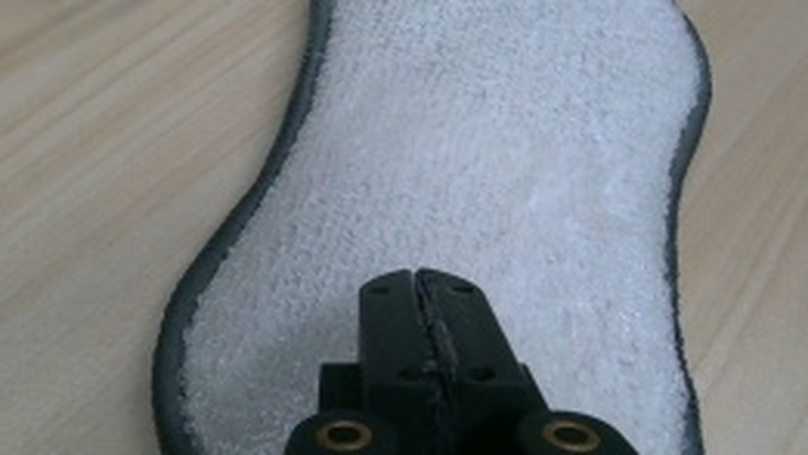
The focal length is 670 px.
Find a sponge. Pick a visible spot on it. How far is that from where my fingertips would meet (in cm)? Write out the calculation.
Where the fingertips would meet: at (413, 326), depth ≈ 11.4 cm
Sponge: at (484, 143), depth ≈ 15.1 cm
Ahead = object depth - fingertip depth = 15.1 - 11.4 = 3.7 cm
Right of the fingertips ≈ 1.9 cm
Down from the fingertips ≈ -3.9 cm
Total distance = sqrt(ahead^2 + right^2 + down^2) = sqrt(3.7^2 + 1.9^2 + (-3.9)^2) = 5.7 cm
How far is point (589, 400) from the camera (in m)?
0.121
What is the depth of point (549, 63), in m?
0.164
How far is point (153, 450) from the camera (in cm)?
12.0
